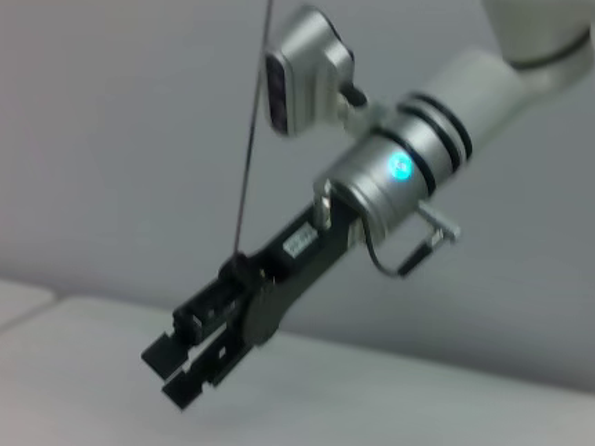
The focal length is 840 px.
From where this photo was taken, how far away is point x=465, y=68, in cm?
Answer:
Roughly 55.3 centimeters from the viewpoint.
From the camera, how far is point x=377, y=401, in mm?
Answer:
The depth is 692 millimeters.
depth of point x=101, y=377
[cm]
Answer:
65.5 centimeters, roughly.
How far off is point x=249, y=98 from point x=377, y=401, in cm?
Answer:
32.1 centimeters or so.
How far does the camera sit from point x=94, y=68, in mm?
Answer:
Approximately 838 millimeters.
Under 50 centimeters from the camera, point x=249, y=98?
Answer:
No.
